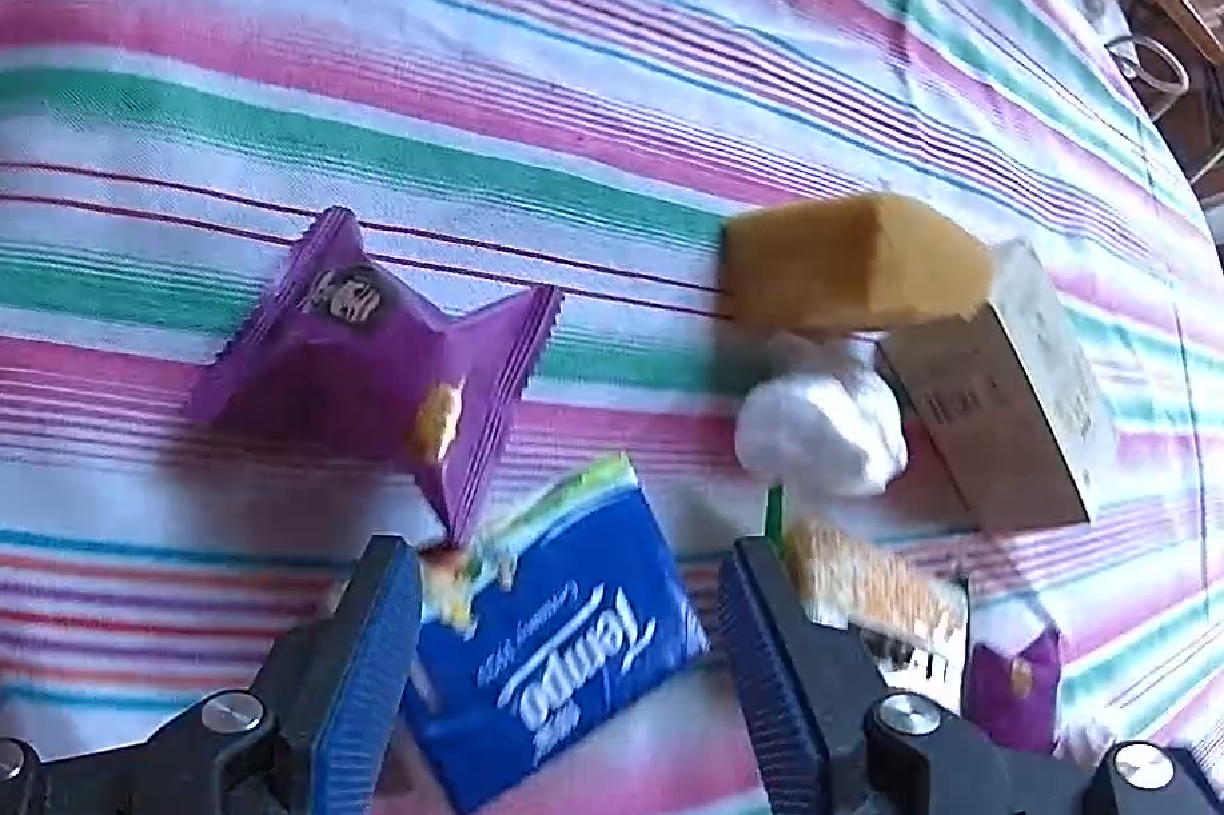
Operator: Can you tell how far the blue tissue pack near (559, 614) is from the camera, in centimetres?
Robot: About 16.2 centimetres from the camera.
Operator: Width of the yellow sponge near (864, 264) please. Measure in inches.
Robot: Roughly 1.4 inches.
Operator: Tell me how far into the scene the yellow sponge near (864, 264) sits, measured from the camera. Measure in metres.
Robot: Roughly 0.206 metres.
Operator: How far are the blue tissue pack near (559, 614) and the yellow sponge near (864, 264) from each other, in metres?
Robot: Somewhere around 0.118 metres.
